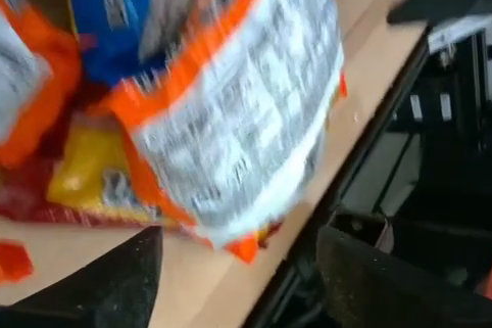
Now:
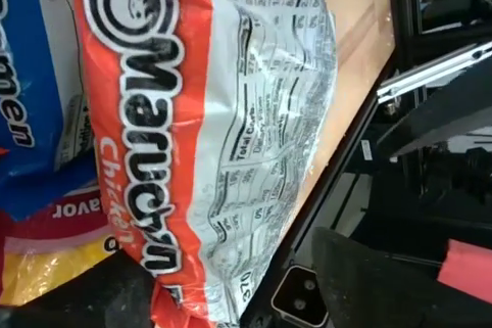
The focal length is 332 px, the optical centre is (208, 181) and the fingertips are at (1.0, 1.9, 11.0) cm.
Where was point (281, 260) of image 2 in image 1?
[327, 204]
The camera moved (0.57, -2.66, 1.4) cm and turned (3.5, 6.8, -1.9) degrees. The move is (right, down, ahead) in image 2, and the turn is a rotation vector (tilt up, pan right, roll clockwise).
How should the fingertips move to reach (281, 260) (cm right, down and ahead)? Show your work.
In image 1: (327, 204)
Lens distortion: small
With the camera's turn undone = (327, 204) rotated by (-3.5, -6.8, 1.9) degrees = (284, 227)
Parallax in y = 227 - 260 = -33 px
Pixels from centre = 227 - 181 = 46 px
Depth = (focal length * move down - pixels from centre * move ahead) / parallax = (332 * (-2.66) - 46 * 1.4) / (-33) = (-883.12 - 64.4) / (-33) = -947.52 / (-33) = 28.7 cm
Right of the camera = (x - centre x) * depth / focal length = (281 - 208) * 28.7 / 332 = 6.3 cm
Down from the camera = (y - centre y) * depth / focal length = (260 - 181) * 28.7 / 332 = 6.8 cm
Offset = (right, down, depth) - fingertips = (6.3, 6.8, 28.7) - (1.0, 1.9, 11.0) = (5.3, 4.9, 17.7) cm
Would closing now pinch that exact spot? no
